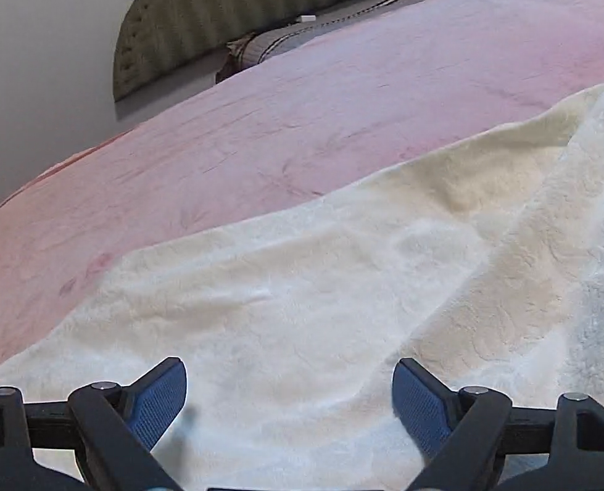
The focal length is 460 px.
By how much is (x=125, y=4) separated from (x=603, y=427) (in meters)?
1.487

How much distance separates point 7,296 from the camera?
33.9 centimetres

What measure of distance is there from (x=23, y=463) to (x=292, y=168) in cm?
29.9

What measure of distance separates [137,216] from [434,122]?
9.86 inches

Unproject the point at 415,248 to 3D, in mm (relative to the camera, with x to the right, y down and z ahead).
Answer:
(51, 1, 204)

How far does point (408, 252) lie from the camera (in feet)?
0.666

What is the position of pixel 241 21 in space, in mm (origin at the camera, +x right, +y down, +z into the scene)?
(-184, -692, 1301)

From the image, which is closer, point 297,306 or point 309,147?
point 297,306

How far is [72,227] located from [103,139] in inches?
42.31

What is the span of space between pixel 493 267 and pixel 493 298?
0.014m

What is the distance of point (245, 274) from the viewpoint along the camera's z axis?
221 millimetres

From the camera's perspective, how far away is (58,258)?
35.9 centimetres

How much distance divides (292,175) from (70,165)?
454 mm

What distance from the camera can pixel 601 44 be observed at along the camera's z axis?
0.344 meters

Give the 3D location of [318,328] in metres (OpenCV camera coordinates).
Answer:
(0.006, 0.033, 0.183)

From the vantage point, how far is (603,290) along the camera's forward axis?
14.0 cm

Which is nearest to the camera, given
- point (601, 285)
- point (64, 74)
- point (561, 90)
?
point (601, 285)

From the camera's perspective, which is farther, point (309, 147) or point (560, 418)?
point (309, 147)

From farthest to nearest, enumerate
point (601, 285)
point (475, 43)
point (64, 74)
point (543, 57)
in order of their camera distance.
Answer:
point (64, 74)
point (475, 43)
point (543, 57)
point (601, 285)

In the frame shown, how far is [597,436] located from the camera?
76 mm

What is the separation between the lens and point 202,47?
1.297 m

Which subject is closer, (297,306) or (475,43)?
(297,306)

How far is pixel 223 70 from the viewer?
126.7cm
